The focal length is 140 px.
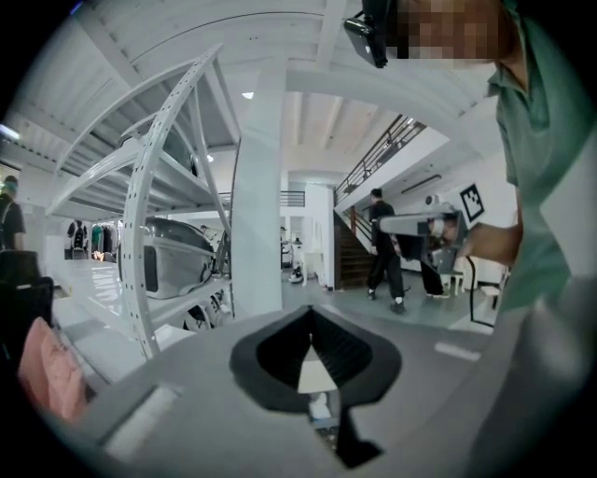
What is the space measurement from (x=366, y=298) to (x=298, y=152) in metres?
7.795

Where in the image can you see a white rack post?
(142, 205)

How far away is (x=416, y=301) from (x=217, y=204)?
107.45 inches

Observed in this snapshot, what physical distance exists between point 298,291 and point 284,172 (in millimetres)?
6613

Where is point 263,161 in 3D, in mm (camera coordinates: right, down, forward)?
(-195, -373, 617)

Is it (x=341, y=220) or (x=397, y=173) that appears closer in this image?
(x=397, y=173)

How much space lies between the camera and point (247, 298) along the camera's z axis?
56.9cm

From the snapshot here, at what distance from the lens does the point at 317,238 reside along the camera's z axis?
11.683 feet

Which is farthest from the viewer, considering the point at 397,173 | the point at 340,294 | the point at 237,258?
the point at 397,173

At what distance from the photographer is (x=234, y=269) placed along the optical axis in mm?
572

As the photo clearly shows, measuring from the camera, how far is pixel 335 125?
18.057 ft

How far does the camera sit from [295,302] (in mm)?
1982

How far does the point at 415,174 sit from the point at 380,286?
3.254 meters

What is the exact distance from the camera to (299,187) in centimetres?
749.1

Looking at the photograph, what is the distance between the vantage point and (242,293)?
568mm

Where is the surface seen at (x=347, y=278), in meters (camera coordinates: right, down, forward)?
(0.977, 0.895, 2.981)

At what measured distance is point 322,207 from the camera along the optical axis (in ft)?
10.771

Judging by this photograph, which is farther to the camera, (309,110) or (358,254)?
(309,110)
